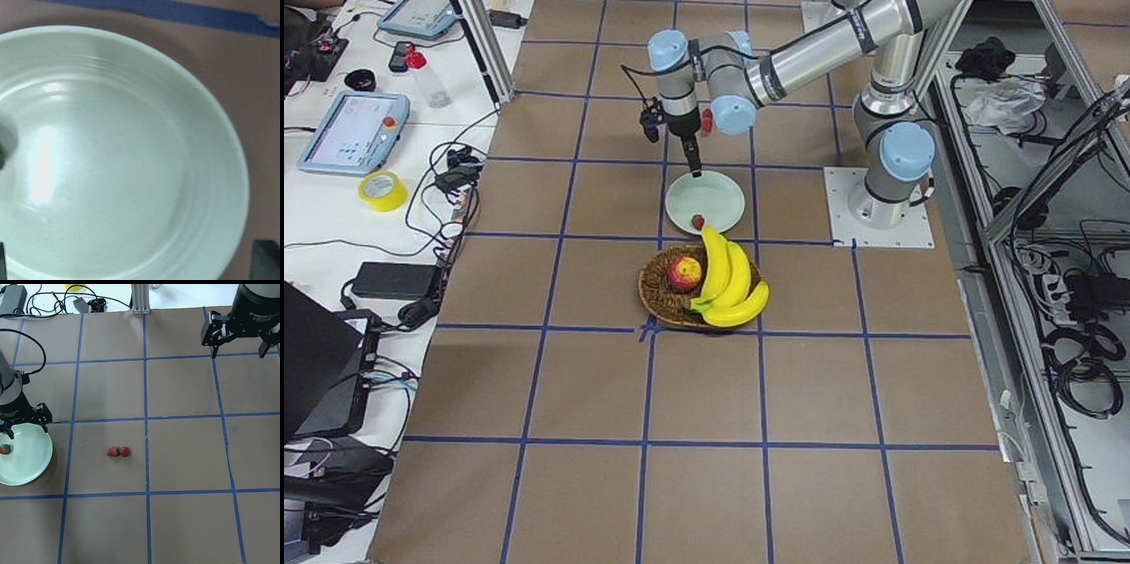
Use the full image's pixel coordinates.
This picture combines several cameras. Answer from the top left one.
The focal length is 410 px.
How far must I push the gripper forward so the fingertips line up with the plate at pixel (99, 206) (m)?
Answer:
~0.089 m
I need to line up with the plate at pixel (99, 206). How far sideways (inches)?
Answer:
left: 0.5 in
